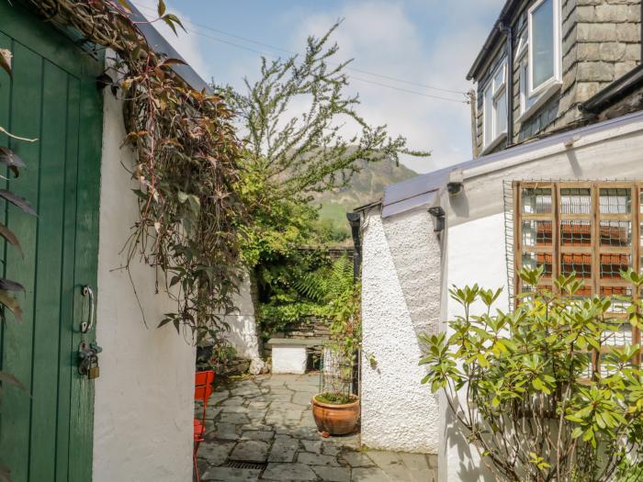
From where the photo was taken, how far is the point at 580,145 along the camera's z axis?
129 inches

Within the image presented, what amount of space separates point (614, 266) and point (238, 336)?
278 inches

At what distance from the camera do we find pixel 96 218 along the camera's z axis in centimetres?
227

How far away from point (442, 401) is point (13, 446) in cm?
305

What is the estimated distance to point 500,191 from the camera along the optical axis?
3.45 meters

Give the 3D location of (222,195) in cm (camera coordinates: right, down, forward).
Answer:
(-62, -29, 279)

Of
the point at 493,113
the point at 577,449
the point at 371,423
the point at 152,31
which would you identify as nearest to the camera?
the point at 152,31

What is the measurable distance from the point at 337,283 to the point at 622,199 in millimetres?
5963

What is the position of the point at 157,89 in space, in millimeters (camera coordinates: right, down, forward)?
(-851, -787, 2309)

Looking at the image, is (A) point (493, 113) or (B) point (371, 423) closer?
(B) point (371, 423)

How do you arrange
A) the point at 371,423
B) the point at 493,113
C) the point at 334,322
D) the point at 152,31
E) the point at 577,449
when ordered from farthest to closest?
the point at 493,113 > the point at 334,322 > the point at 371,423 > the point at 577,449 > the point at 152,31

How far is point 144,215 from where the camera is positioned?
2258 millimetres

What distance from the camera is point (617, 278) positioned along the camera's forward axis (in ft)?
10.6

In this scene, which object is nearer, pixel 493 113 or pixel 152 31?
pixel 152 31

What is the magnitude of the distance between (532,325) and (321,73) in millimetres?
9356

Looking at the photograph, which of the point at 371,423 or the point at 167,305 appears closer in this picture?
the point at 167,305

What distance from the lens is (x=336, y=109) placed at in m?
10.9

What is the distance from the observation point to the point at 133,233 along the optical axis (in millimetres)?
2482

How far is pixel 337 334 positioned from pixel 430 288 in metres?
1.76

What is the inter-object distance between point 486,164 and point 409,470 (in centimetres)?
316

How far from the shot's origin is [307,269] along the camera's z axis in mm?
9469

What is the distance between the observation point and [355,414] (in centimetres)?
544

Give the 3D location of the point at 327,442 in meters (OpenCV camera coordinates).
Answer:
(0.07, 2.40, 5.28)
